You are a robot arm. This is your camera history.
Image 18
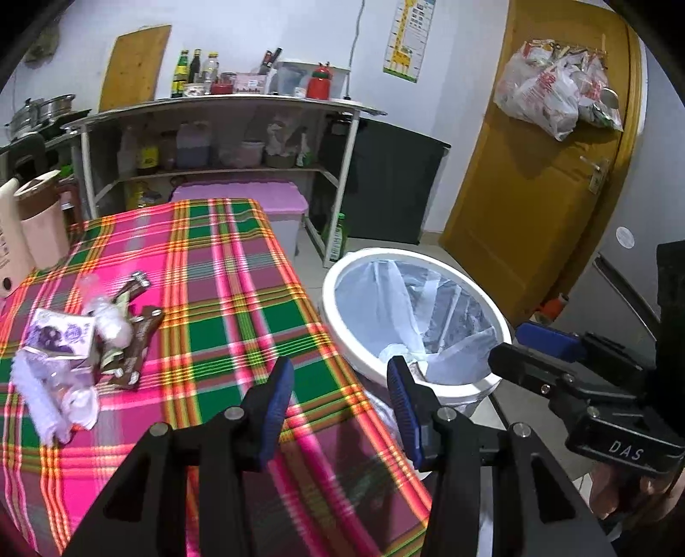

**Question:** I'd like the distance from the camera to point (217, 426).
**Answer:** 2.7 inches.

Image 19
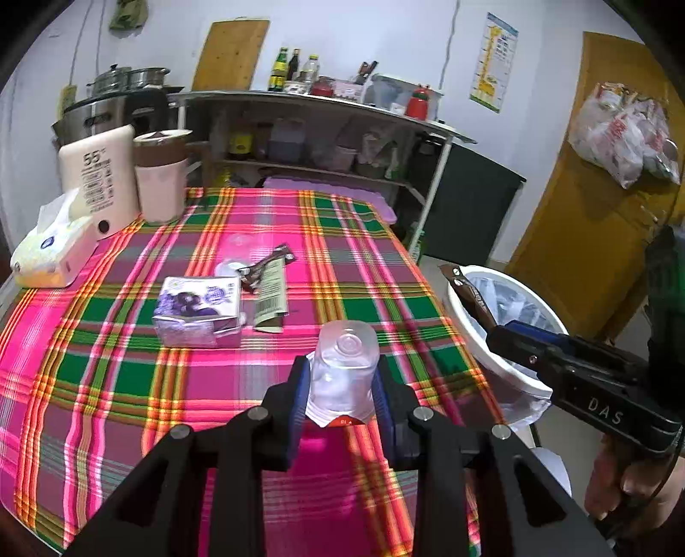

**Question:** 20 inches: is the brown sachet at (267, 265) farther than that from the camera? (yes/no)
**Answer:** No.

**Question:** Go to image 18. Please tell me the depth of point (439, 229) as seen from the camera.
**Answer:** 63.3 inches.

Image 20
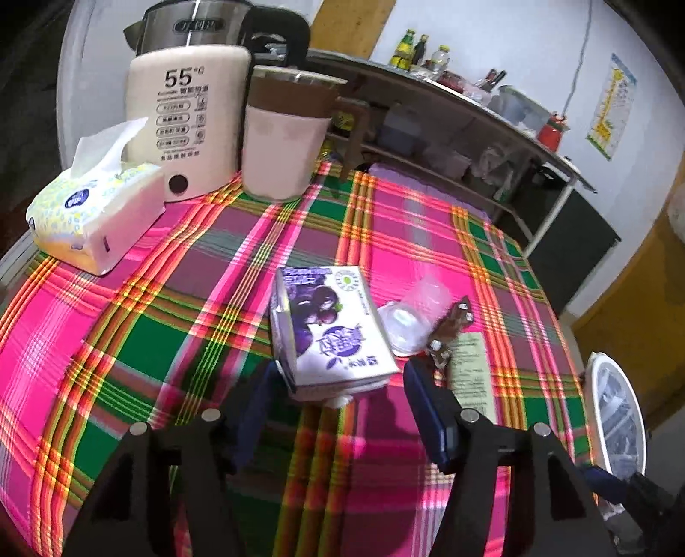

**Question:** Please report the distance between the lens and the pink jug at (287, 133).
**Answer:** 7.7 inches.

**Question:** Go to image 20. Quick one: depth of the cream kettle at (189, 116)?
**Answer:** 6.5 inches.

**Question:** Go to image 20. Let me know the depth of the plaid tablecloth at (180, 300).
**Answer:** 5.8 inches.

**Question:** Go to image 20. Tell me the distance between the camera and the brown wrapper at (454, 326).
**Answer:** 6.8 inches.

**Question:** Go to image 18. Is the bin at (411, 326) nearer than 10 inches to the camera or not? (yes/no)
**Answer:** No.

